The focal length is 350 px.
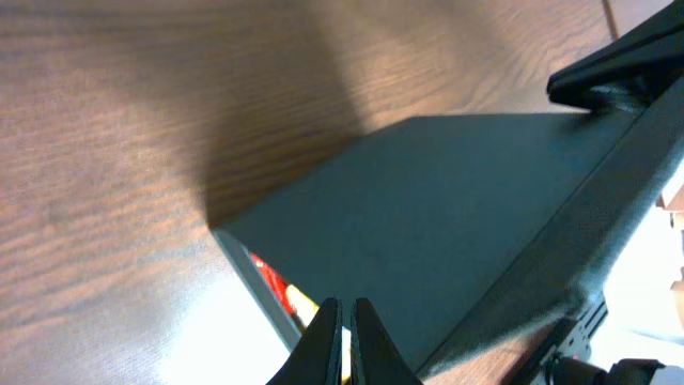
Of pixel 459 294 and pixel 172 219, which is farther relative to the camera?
pixel 172 219

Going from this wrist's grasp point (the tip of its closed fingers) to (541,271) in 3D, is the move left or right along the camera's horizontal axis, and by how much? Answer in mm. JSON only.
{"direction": "right", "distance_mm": 75}

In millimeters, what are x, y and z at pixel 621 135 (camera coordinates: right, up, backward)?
(144, 30, -179)

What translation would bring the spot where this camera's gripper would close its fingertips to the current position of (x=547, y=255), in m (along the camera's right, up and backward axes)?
(0.080, 0.009, -0.039)

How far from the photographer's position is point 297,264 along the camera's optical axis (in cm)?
20.1

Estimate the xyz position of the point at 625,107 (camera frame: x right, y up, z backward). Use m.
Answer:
(0.167, 0.051, -0.203)

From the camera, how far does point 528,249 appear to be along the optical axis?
14.3 cm

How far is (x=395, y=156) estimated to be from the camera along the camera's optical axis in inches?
11.71

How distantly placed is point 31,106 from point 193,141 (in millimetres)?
115

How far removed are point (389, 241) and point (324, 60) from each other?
10.51 inches

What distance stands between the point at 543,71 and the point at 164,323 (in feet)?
2.212

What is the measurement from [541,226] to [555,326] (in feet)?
1.763

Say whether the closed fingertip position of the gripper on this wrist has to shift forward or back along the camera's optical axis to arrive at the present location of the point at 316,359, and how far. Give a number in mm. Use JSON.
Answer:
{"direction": "back", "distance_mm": 34}

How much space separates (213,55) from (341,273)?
10.12 inches

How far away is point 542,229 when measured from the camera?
15.1 cm

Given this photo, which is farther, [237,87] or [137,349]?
[237,87]

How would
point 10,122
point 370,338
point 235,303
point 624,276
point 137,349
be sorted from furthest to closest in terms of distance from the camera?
point 624,276 > point 235,303 > point 137,349 > point 10,122 > point 370,338

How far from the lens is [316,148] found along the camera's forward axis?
37.5 centimetres

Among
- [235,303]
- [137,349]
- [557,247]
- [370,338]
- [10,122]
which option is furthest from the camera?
[235,303]

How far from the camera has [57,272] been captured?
26.0 cm

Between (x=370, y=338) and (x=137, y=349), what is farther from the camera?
(x=137, y=349)

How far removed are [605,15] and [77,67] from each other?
37.01 inches

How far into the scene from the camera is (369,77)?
41.5 cm

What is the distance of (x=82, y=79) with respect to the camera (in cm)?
27.4

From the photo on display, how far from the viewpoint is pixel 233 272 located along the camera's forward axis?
12.81 inches

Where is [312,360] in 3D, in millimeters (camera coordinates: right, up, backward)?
(-6, -29, -61)

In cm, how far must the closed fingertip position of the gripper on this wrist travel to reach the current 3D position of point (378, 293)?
6.3
